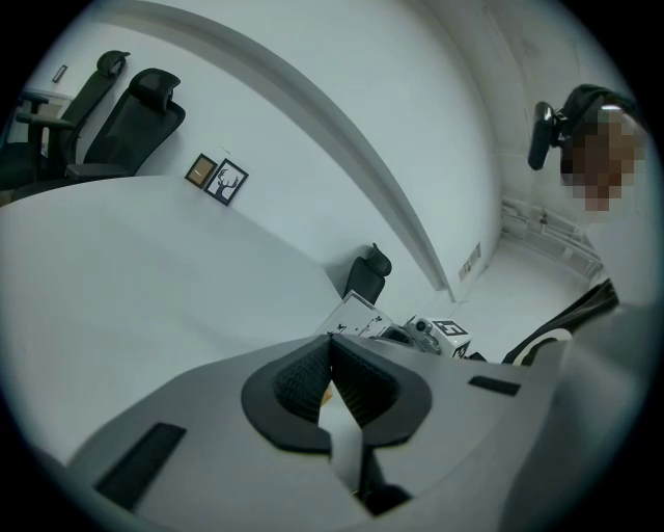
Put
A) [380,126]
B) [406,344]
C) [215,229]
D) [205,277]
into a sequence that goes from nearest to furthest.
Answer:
[406,344]
[205,277]
[215,229]
[380,126]

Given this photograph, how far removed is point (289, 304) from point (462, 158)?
166.1cm

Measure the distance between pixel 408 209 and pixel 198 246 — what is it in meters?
1.162

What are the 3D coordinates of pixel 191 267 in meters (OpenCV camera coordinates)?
(-0.303, 0.008, 0.274)

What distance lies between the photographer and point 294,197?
2.711 ft

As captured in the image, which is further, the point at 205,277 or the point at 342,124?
the point at 342,124

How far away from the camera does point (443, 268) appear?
4.730 ft

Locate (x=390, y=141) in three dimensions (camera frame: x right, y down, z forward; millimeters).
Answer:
(327, -669, 701)

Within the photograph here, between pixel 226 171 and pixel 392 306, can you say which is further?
pixel 392 306

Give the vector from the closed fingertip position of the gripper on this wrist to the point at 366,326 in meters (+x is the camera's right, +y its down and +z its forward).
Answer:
(0.035, 0.022, 0.067)

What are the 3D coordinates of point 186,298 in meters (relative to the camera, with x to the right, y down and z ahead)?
(-0.255, 0.062, 0.214)

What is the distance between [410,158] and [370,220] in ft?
1.568

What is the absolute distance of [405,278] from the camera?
1.501 meters

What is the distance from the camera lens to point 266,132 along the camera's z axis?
0.617 metres

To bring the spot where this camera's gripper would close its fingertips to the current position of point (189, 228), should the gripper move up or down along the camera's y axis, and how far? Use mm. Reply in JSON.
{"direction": "up", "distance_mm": 156}

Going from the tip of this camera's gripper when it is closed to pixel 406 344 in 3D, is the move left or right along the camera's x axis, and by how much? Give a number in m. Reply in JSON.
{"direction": "right", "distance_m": 0.108}

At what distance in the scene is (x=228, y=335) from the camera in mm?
232

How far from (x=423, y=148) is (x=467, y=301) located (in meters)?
2.480

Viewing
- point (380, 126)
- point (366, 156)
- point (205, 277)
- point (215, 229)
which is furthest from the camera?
point (366, 156)

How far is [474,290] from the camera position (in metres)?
2.034

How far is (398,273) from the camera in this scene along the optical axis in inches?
56.01

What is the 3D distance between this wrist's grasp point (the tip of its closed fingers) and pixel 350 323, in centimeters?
6.2

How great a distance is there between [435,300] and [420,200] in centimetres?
170.2

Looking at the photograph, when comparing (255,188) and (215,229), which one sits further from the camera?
(255,188)

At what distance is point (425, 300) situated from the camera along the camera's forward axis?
6.246ft

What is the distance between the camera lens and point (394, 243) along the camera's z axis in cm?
123.3

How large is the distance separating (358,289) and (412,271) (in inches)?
30.82
